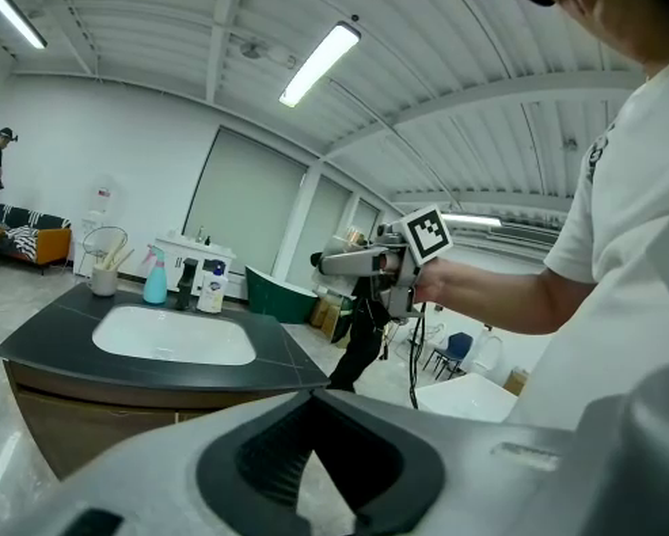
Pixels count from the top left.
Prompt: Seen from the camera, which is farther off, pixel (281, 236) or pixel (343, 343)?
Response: Pixel (281, 236)

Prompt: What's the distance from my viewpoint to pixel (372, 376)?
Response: 7.6 feet

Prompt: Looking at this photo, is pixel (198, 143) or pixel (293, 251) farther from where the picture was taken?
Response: Pixel (293, 251)

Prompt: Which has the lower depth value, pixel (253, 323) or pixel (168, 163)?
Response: Pixel (253, 323)

